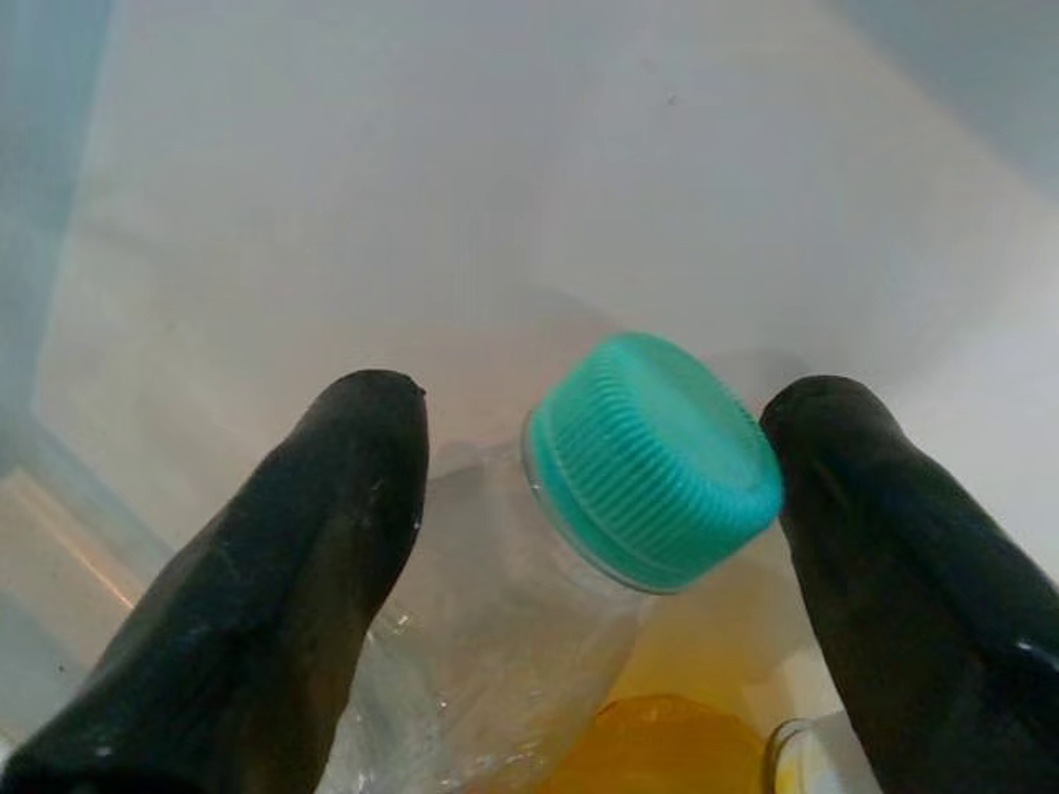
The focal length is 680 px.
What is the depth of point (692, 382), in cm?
8.2
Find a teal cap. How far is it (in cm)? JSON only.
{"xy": [656, 472], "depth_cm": 7.1}
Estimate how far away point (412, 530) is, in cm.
8.4
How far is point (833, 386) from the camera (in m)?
0.09
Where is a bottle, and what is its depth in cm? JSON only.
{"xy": [932, 612], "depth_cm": 6.3}
